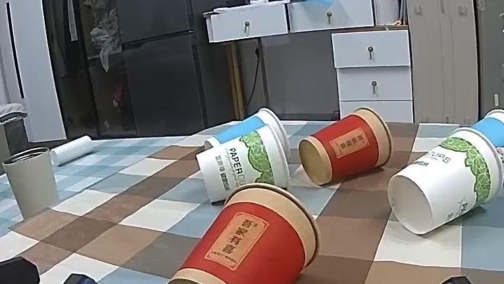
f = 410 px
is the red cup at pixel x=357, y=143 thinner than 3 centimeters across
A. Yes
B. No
B. No
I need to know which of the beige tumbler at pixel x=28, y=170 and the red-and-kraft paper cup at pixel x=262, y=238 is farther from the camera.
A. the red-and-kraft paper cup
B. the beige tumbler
B. the beige tumbler
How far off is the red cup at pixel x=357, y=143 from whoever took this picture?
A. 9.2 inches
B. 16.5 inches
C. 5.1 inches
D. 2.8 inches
B. 16.5 inches
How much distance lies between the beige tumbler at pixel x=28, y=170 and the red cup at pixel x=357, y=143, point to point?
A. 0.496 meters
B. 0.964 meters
A. 0.496 meters
